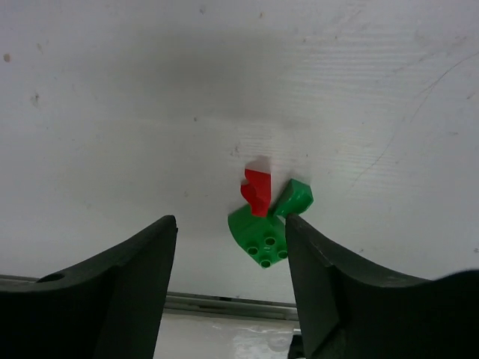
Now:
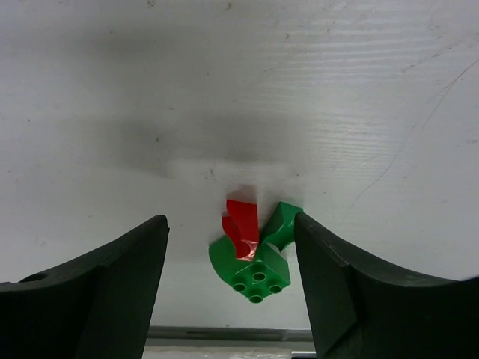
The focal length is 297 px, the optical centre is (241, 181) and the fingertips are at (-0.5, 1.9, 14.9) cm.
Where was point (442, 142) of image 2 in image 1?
[428, 133]
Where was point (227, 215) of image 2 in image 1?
[245, 183]
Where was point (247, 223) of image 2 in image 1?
[262, 191]
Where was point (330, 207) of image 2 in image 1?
[333, 186]
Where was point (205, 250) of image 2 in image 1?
[224, 220]
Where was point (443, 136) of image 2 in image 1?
[428, 128]
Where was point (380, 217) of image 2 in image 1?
[376, 198]
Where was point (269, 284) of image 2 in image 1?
[278, 250]
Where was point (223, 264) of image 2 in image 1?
[240, 230]
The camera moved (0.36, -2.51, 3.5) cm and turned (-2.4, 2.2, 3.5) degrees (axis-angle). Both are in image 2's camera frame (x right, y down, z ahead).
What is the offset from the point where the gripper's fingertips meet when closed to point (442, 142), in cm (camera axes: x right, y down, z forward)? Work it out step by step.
Match in image 1: (428, 133)
Lens distortion: small
Without the rotation = (428, 133) rotated by (2.4, -2.2, -3.5) degrees = (410, 111)
Disparity in x = 410 - 442 = -32 px
Pixels from centre = 410 - 241 = 169 px
Depth = (focal length · move right - pixels from centre · move ahead) / disparity = (297 · 0.36 - 169 · 3.5) / (-32) = (106.92 - 591.5) / (-32) = -484.58 / (-32) = 15.1 cm
Right of the camera ≈ 10.4 cm
Down from the camera ≈ -2.0 cm
From the fingertips = (right, down, depth) - fingertips = (10.4, -2.0, 15.1) - (-0.5, 1.9, 14.9) = (10.9, -3.9, 0.2) cm
Would the fingertips close on that exact spot? no
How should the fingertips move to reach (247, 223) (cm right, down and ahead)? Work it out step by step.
Match in image 1: (262, 191)
Lens distortion: small
Without the rotation = (262, 191) rotated by (2.4, -2.2, -3.5) degrees = (251, 178)
Disparity in y = 178 - 223 = -45 px
Pixels from centre = 178 - 181 = -3 px
Depth = (focal length · move down - pixels from centre · move ahead) / disparity = (297 · (-2.51) - (-3) · 3.5) / (-45) = (-745.47 - (-10.5)) / (-45) = -734.97 / (-45) = 16.3 cm
Right of the camera = (x - centre x) · depth / focal length = (247 - 241) · 16.3 / 297 = 0.3 cm
Down from the camera = (y - centre y) · depth / focal length = (223 - 181) · 16.3 / 297 = 2.3 cm
From the fingertips = (right, down, depth) - fingertips = (0.3, 2.3, 16.3) - (-0.5, 1.9, 14.9) = (0.8, 0.4, 1.4) cm
Would the fingertips close on that exact spot? maybe
